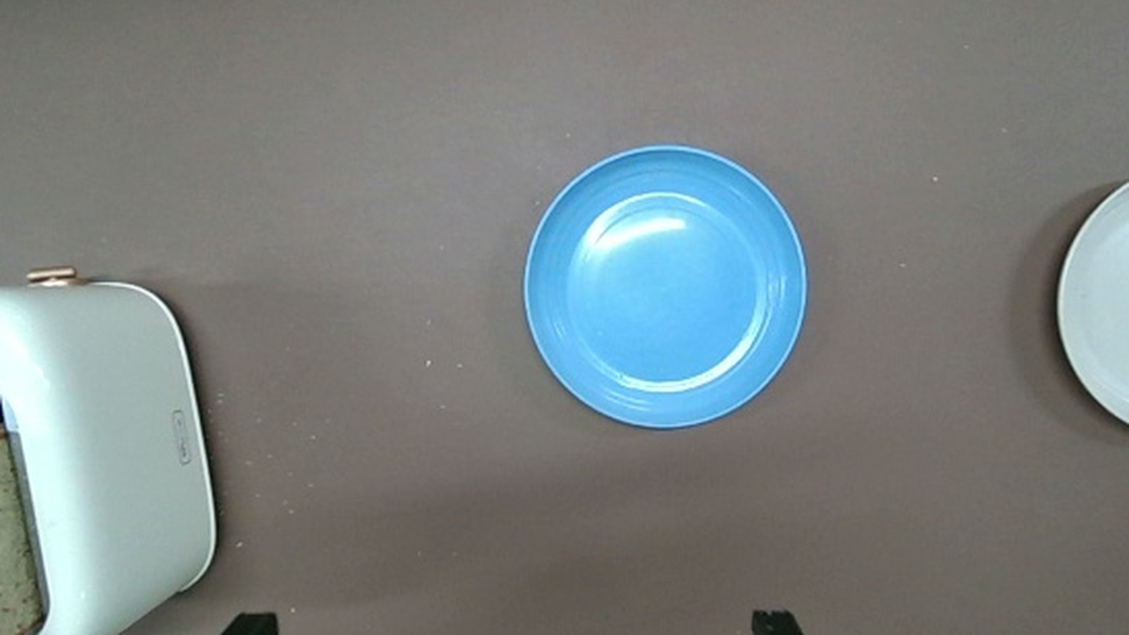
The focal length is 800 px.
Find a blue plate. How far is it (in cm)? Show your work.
Position in the image: (666, 264)
Endpoints: (665, 147), (665, 427)
Size in the image = 427 - 147 = 280 px
Physical size ≈ 19.9 cm
Depth = focal length × physical size / size in the image = 800 × 19.9 / 280 = 56.9 cm
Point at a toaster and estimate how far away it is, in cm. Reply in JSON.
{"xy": [71, 359], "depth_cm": 45.8}
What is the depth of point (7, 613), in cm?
41.9
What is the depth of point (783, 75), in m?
0.579
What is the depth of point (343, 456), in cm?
59.6
